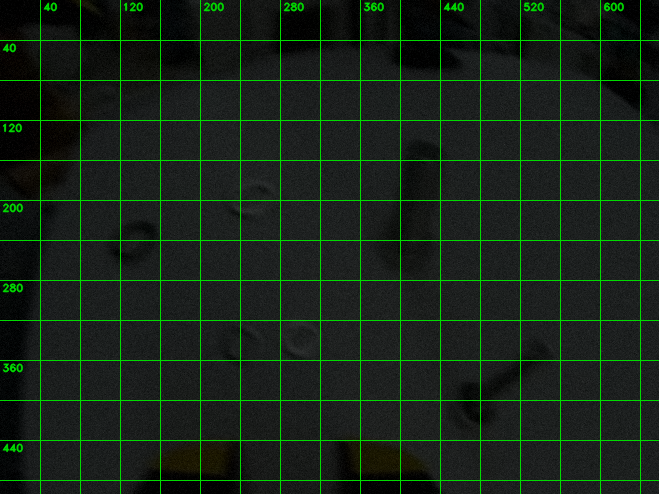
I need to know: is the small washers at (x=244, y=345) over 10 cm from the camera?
Yep.
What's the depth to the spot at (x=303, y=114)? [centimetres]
~30.7 cm.
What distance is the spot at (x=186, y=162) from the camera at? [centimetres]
~25.5 cm.
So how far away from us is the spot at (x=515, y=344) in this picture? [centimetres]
~15.3 cm.
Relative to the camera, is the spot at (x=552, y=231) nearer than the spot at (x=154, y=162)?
Yep.
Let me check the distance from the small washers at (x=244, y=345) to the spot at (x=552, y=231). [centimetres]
~22.1 cm.
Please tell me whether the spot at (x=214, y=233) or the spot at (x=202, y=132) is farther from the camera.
The spot at (x=202, y=132).
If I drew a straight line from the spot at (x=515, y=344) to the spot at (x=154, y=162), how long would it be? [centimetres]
~29.4 cm.
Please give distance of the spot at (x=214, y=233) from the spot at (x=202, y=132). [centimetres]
~14.3 cm.
